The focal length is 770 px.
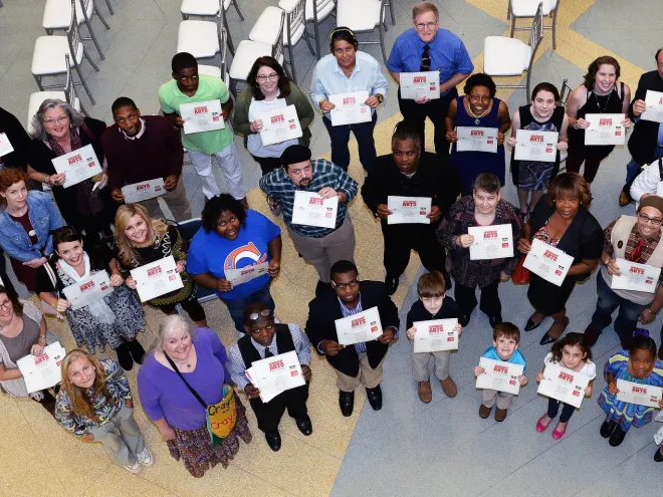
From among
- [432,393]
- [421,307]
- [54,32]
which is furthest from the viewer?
[54,32]

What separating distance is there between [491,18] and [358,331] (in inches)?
210

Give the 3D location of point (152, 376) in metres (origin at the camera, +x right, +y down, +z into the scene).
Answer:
(-1.11, 0.79, 4.82)

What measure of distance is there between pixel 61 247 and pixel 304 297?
7.66 ft

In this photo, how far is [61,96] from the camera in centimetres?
758

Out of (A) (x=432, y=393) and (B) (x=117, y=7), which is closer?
(A) (x=432, y=393)

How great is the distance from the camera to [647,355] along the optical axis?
4.93m

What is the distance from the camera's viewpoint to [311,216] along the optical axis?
5.57 m

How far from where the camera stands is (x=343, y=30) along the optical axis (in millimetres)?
6300

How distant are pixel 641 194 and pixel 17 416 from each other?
5247 mm

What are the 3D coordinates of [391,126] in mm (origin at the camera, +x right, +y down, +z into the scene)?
(629, -1287, 8106)

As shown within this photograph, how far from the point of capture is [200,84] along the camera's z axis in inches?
253

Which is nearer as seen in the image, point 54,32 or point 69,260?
point 69,260

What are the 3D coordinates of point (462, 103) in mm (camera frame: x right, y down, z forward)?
(1044, -1152, 6133)

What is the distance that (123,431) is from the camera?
18.5 feet

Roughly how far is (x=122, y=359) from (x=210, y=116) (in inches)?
84.4

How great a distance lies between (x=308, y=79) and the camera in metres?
8.62

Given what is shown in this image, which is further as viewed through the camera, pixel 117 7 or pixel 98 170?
pixel 117 7

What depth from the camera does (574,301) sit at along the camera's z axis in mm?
6640

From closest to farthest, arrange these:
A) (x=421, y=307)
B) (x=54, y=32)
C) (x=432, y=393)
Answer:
(x=421, y=307) < (x=432, y=393) < (x=54, y=32)

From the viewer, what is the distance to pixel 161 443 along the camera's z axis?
6.09 m

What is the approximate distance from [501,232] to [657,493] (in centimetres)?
224

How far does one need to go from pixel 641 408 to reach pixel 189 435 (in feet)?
10.5
